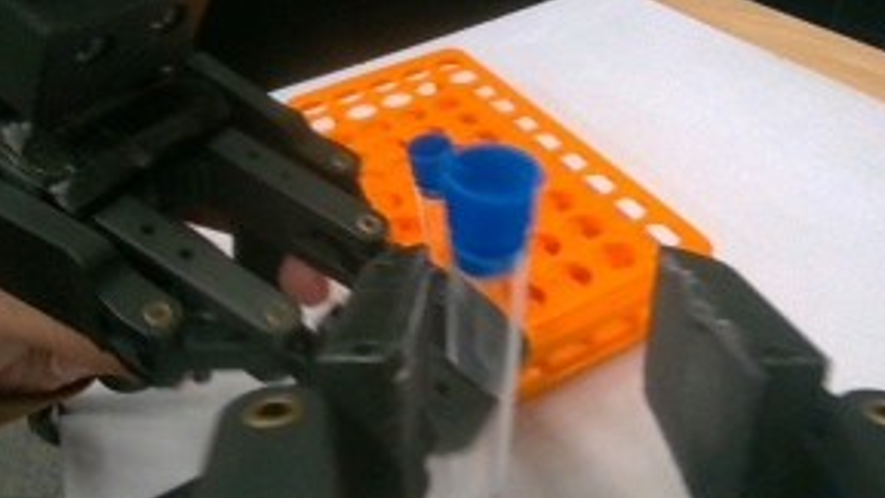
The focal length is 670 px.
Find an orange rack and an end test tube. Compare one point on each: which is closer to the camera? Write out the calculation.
Orange rack: pixel (603, 225), depth ~ 29.2 cm
End test tube: pixel (493, 176), depth ~ 11.4 cm
Depths: 11.4 < 29.2
Closer to the camera: end test tube
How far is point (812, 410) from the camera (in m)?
0.073
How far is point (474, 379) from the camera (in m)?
0.133
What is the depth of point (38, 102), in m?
0.141
